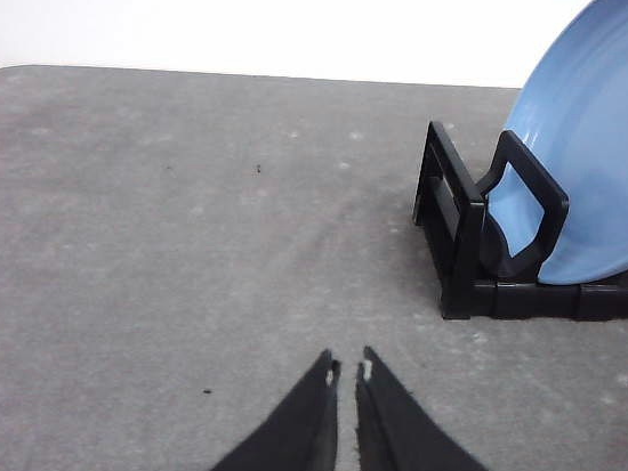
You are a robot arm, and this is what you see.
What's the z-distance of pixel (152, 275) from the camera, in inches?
13.2
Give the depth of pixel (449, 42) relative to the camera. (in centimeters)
67.8
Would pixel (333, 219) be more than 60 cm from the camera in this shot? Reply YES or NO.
NO
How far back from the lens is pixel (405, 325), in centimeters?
30.1
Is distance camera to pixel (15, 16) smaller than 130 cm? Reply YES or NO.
YES
